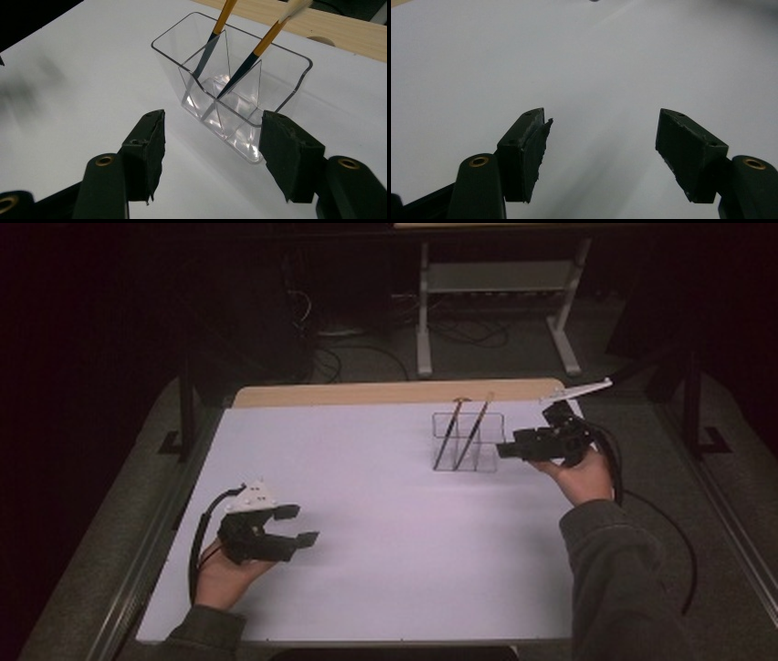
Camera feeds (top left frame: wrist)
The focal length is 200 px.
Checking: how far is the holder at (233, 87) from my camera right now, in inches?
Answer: 6.6 inches
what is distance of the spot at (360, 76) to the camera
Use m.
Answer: 0.233 metres
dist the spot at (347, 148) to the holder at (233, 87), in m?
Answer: 0.135 metres
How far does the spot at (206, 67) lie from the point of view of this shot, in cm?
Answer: 20.3 centimetres
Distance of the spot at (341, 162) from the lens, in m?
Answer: 0.066 metres
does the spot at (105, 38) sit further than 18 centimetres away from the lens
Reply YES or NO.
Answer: YES
